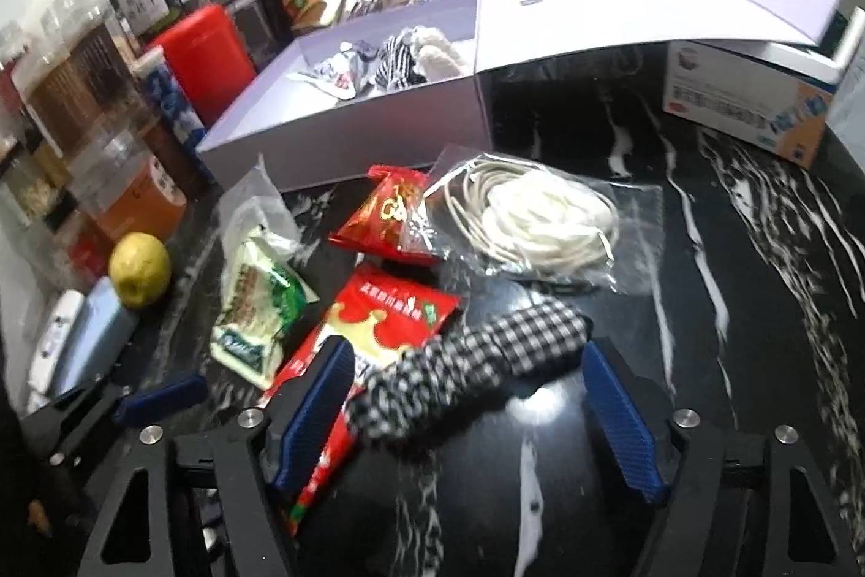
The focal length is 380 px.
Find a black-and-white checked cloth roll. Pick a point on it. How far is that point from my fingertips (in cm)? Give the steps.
Where the fingertips would meet: pixel (472, 341), depth ~ 12.9 cm
Black-and-white checked cloth roll: pixel (403, 397), depth ~ 11.8 cm
Ahead = object depth - fingertip depth = 11.8 - 12.9 = -1.1 cm
Right of the fingertips ~ -2.3 cm
Down from the fingertips ~ 1.7 cm
Distance = sqrt(ahead**2 + right**2 + down**2) = sqrt((-1.1)**2 + (-2.3)**2 + 1.7**2) = 3.1 cm
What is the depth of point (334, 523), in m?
0.113
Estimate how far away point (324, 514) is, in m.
0.116
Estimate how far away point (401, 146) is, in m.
0.229
